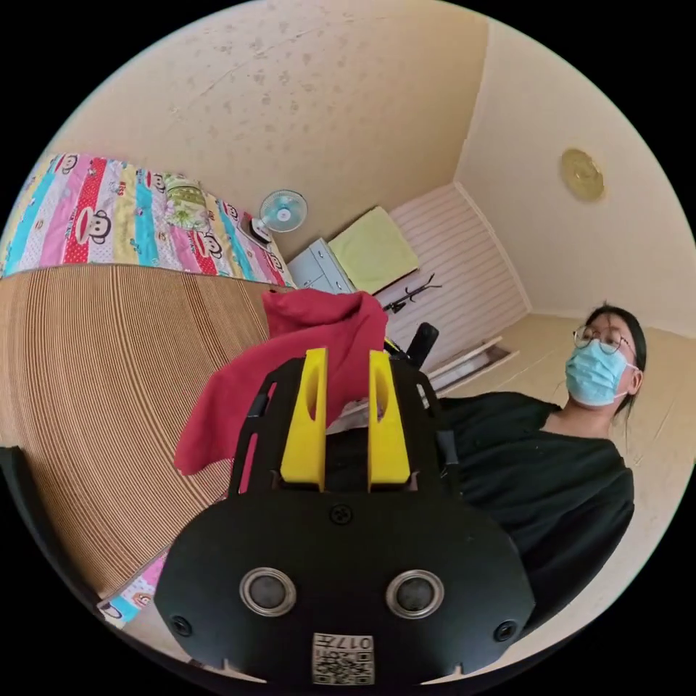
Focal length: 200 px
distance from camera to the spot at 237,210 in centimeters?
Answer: 123.4
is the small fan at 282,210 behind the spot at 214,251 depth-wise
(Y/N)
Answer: Y
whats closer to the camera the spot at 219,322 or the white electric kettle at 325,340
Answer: not visible
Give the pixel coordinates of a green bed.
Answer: not in frame
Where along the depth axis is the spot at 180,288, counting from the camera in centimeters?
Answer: 59.0
